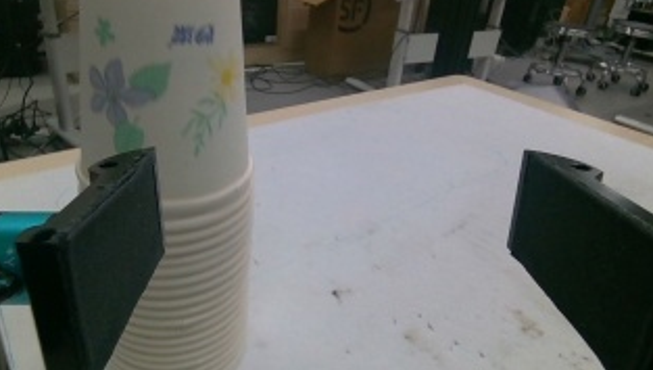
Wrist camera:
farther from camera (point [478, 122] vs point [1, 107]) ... point [1, 107]
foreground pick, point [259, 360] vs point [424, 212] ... point [259, 360]
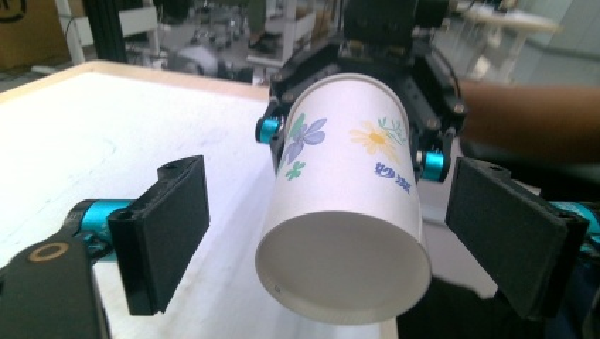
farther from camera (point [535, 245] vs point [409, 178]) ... point [409, 178]
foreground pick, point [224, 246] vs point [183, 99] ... point [224, 246]
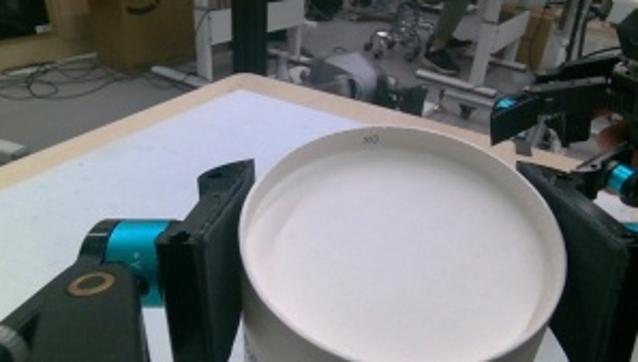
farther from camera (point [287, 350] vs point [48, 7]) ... point [48, 7]
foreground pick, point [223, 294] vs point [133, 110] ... point [223, 294]
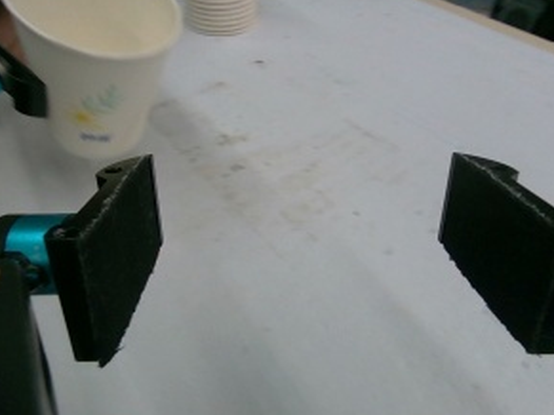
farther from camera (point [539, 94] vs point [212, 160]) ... point [539, 94]
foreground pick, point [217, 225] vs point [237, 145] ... point [217, 225]
